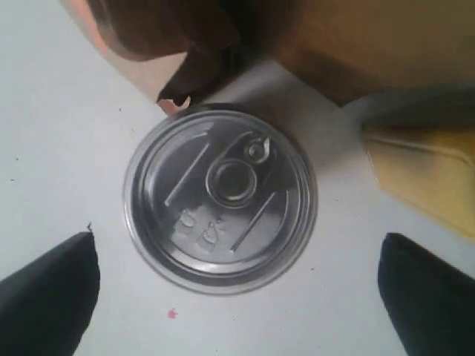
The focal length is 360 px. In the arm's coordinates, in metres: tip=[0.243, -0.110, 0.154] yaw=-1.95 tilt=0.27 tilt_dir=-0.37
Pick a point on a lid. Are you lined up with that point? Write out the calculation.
Lid: pixel (220, 197)
Where the gripper would land: (240, 232)
Offset right in the picture ~ -0.009 m
Offset up in the picture ~ 0.014 m
Picture right, in the arm's axes = (cos(yaw), sin(yaw)) = (cos(-1.95), sin(-1.95)) = (-0.370, -0.929)
Picture up, in the arm's axes = (-sin(yaw), cos(yaw)) = (0.929, -0.370)
Move = offset right * picture right + offset up * picture up = -0.009 * (-0.370, -0.929) + 0.014 * (0.929, -0.370) = (0.016, 0.003) m
New position = tip + move = (0.243, -0.110) + (0.016, 0.003) = (0.259, -0.107) m
Distance to move = sqrt(0.016**2 + 0.003**2) = 0.016 m
Lined up (within 0.02 m)? 0.016 < 0.02, so yes
